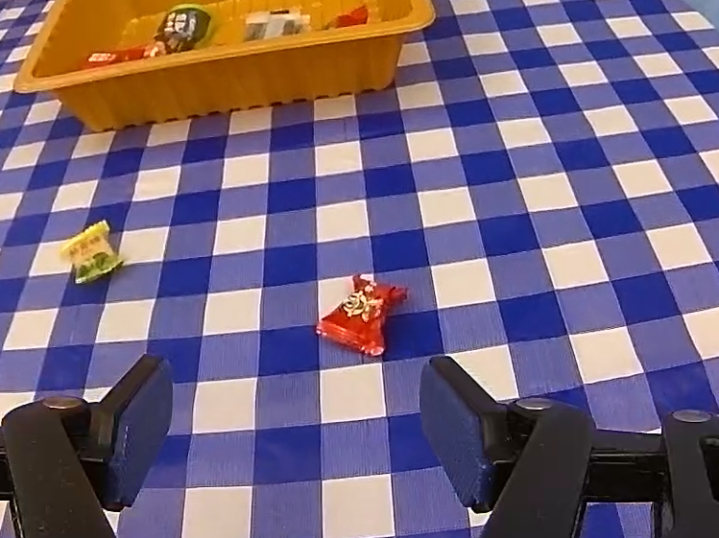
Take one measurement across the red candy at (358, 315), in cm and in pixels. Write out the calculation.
Actual size ≈ 3.2 cm
Endpoints: (346, 345), (374, 279)
Apparent size = √((374 − 346)² + (345 − 279)²) = 72 px
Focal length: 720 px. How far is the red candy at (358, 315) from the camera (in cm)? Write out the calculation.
Distance from the camera = focal length × actual size ÷ apparent size = 720 × 3.2 ÷ 72 = 32.0 cm
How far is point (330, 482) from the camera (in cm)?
26.9
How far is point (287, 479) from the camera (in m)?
0.27
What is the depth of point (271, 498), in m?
0.27
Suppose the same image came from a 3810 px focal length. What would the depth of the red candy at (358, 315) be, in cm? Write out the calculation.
Distance from the camera = focal length × actual size ÷ apparent size = 3810 × 3.2 ÷ 72 = 169.3 cm
